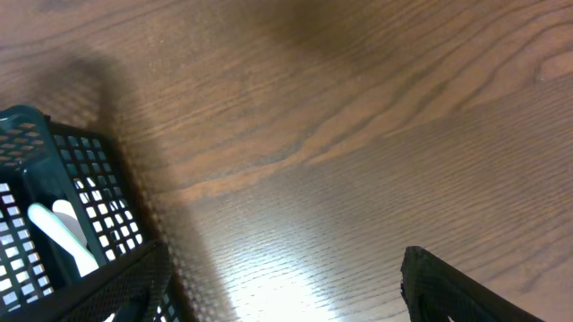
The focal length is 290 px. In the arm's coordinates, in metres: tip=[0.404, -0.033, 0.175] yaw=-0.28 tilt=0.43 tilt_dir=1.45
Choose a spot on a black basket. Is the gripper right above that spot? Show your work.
Black basket: at (58, 157)
Where the gripper would land: (298, 195)
Gap right in the picture ≈ -0.169 m
Gap up in the picture ≈ 0.035 m
Picture right, in the arm's axes = (cos(yaw), sin(yaw)) = (cos(-0.28), sin(-0.28)) = (0.961, -0.276)
Picture up, in the arm's axes = (-sin(yaw), cos(yaw)) = (0.276, 0.961)
Move = gap right × picture right + gap up × picture up = -0.169 × (0.961, -0.276) + 0.035 × (0.276, 0.961) = (-0.153, 0.080) m
Goal = tip + move = (0.404, -0.033) + (-0.153, 0.080) = (0.251, 0.047) m
Length of the move = √((-0.153)² + 0.080²) = 0.173 m
Lined up (within 0.02 m)? 0.173 ≥ 0.02, so no
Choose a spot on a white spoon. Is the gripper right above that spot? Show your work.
White spoon: at (42, 217)
Where the gripper would land: (298, 195)
Gap right in the picture ≈ -0.246 m
Gap up in the picture ≈ -0.024 m
Picture right, in the arm's axes = (cos(yaw), sin(yaw)) = (cos(-0.28), sin(-0.28)) = (0.961, -0.276)
Picture up, in the arm's axes = (-sin(yaw), cos(yaw)) = (0.276, 0.961)
Move = gap right × picture right + gap up × picture up = -0.246 × (0.961, -0.276) + (-0.024) × (0.276, 0.961) = (-0.243, 0.045) m
Goal = tip + move = (0.404, -0.033) + (-0.243, 0.045) = (0.161, 0.012) m
Length of the move = √((-0.243)² + 0.045²) = 0.247 m
Lined up (within 0.02 m)? 0.247 ≥ 0.02, so no
